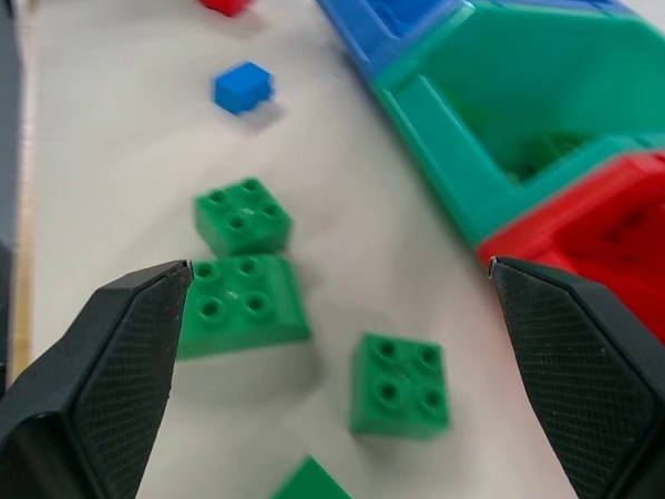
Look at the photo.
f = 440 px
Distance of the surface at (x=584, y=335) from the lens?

About 70 mm

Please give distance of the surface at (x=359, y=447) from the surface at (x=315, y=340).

About 46 mm

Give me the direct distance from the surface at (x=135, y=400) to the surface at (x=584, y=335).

About 73 mm

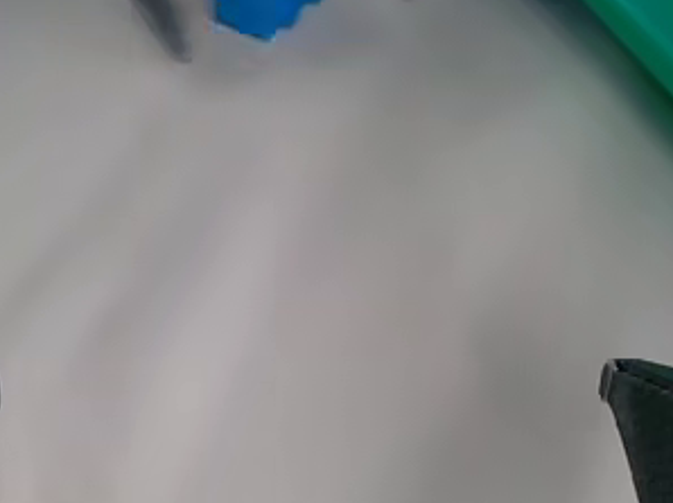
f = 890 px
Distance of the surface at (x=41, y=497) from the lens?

About 182 mm

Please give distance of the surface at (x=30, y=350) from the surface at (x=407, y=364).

About 89 mm

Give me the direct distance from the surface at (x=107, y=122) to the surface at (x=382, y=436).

About 128 mm

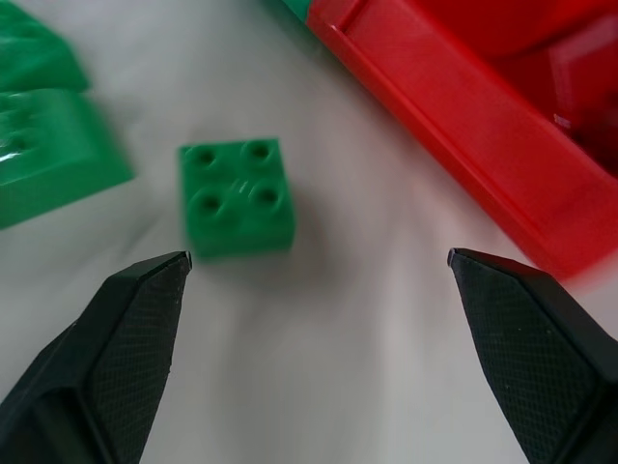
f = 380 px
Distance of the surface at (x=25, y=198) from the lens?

About 116 mm

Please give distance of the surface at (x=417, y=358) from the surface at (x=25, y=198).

About 133 mm

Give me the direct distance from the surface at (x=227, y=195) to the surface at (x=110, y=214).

About 45 mm

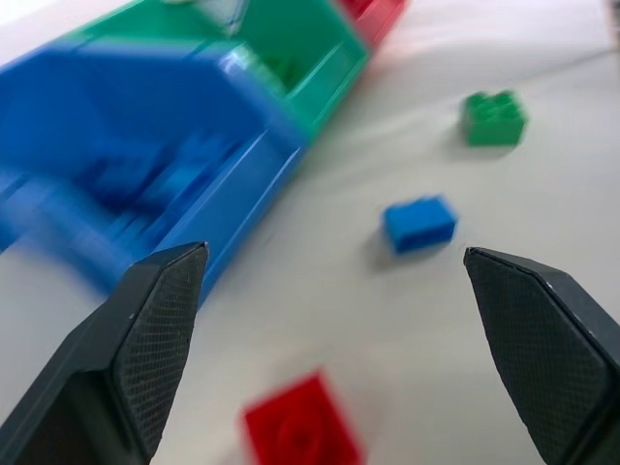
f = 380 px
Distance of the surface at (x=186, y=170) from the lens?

About 215 mm

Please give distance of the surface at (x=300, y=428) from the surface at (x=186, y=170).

About 150 mm

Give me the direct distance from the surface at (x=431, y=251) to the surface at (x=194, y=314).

About 137 mm

